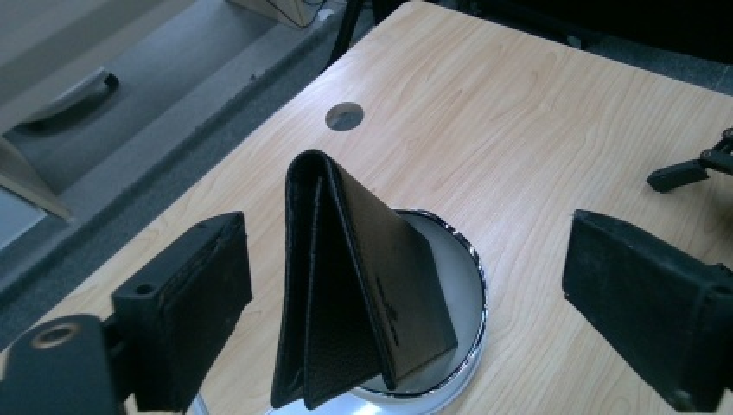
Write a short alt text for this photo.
A black wallet stands upright on a round white container between two gripper jaws, above a wooden table.
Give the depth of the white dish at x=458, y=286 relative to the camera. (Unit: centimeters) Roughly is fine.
roughly 29 cm
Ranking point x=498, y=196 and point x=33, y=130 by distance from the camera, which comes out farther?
point x=33, y=130
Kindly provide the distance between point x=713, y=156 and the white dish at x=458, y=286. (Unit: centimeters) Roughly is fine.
roughly 25 cm
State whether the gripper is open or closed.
The gripper is open, with its jaws spread wide apart.
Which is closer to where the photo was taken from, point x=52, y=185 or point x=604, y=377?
point x=604, y=377
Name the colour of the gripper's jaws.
Black
